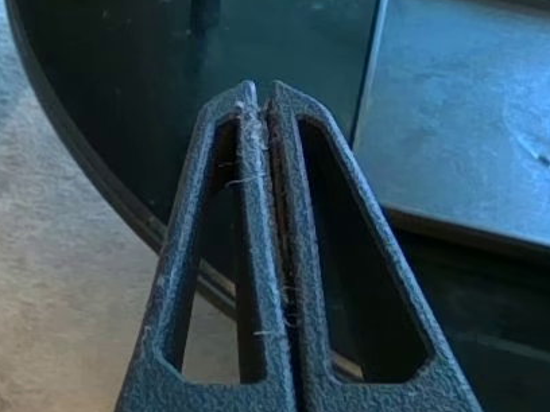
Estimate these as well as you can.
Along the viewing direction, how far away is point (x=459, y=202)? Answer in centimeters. 50.9 cm
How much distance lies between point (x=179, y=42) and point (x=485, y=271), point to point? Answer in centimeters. 24.0 cm
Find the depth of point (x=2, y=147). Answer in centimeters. 107.5 cm
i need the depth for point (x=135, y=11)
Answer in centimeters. 58.7 cm
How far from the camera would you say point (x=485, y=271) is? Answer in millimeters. 486 mm
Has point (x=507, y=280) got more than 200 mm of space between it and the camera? yes
